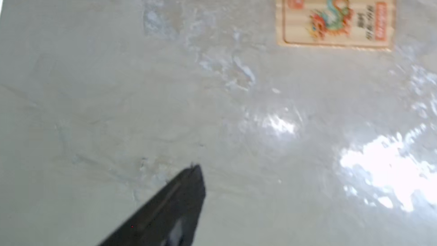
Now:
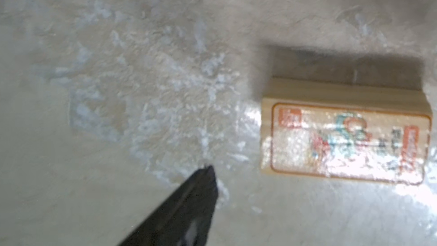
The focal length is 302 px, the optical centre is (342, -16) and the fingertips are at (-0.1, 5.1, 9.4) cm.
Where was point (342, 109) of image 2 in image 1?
out of view
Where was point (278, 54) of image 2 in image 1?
out of view
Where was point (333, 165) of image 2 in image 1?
[327, 36]
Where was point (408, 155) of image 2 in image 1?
[380, 26]
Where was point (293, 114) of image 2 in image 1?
out of view
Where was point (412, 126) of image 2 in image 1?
[381, 2]
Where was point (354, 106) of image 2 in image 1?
out of view
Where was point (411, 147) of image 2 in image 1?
[382, 19]
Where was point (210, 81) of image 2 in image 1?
out of view
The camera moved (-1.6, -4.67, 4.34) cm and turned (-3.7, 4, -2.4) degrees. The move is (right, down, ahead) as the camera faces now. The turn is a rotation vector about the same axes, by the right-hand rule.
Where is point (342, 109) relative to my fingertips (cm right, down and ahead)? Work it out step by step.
Same point in image 1: out of view, so can't triangulate
Depth by eye ≈ 10.6 cm
Right of the camera ≈ 0.0 cm
Down from the camera ≈ 4.1 cm
From the fingertips = (right, down, depth) - fingertips = (0.0, 4.1, 10.6) - (-0.1, 5.1, 9.4) = (0.1, -1.0, 1.2) cm
Between the fingers? no
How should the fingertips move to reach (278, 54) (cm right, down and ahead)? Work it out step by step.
Same point in image 1: out of view, so can't triangulate
Depth by eye ≈ 11.6 cm
Right of the camera ≈ -2.4 cm
Down from the camera ≈ 2.5 cm
From the fingertips = (right, down, depth) - fingertips = (-2.4, 2.5, 11.6) - (-0.1, 5.1, 9.4) = (-2.3, -2.6, 2.2) cm
Between the fingers? no
